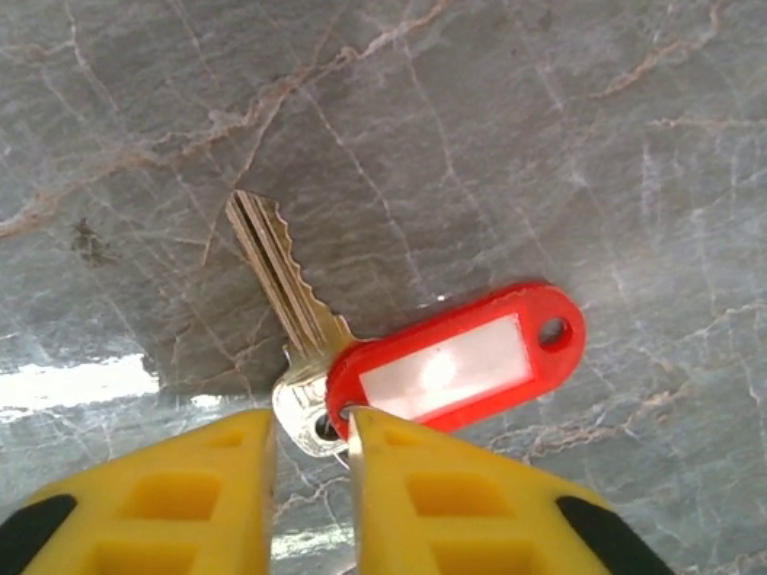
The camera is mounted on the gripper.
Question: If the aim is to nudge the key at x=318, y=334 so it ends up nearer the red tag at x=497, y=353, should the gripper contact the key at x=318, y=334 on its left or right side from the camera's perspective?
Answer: Left

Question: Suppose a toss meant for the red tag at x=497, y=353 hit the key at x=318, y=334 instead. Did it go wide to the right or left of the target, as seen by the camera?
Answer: Left

